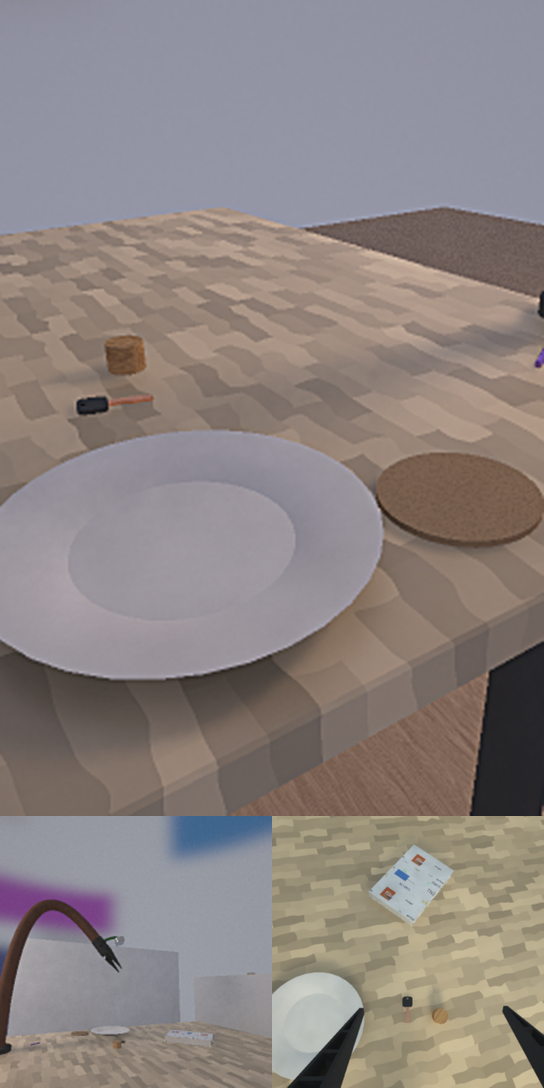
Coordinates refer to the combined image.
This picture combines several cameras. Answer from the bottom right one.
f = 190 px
Depth reading at point (483, 995), in mm? Reply in plain English.
The depth is 428 millimeters.
Taking 640 millimeters as the threshold, is point (374, 954) beyond it from the camera? Reply YES or NO.
NO
Which lies at the greater depth: the key at (407, 1005) or the book at (411, 884)? Reply in plain English.
Farther: the book
Which would the camera see as farther away: point (299, 899) or the cylinder at (439, 1016)? Reply in plain English.
Point (299, 899) lies farther out.
Camera-to-point (323, 933) range, in mm? Reply in plain English.
I'd estimate 446 millimeters.
please estimate depth for the plate at (304, 1020)
Answer in mm. Reply in plain English.
Somewhere near 387 millimeters.
